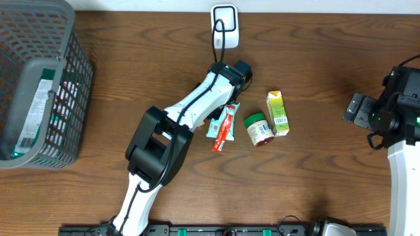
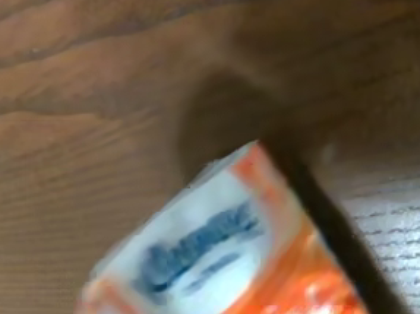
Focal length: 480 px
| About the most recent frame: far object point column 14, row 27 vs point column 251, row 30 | Point column 14, row 27 |
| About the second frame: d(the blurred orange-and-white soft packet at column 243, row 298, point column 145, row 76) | 64 millimetres |
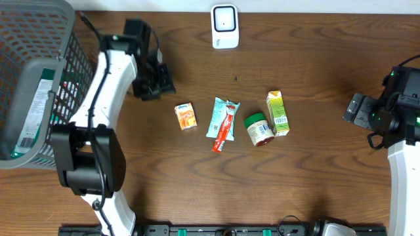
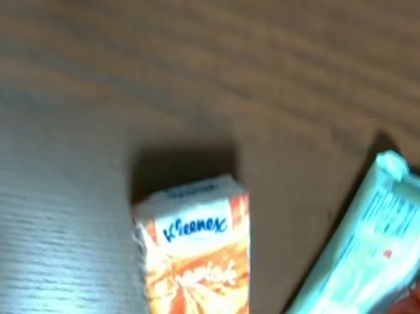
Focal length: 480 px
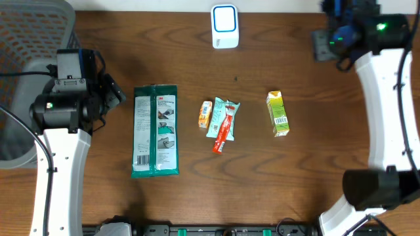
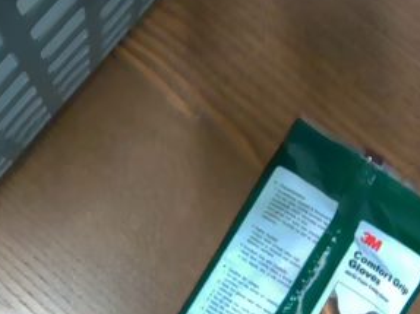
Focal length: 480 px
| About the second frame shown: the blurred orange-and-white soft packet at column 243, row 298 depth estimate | 108 millimetres |
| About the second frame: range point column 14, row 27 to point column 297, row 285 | 113 millimetres |
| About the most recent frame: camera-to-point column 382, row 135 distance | 364 millimetres |
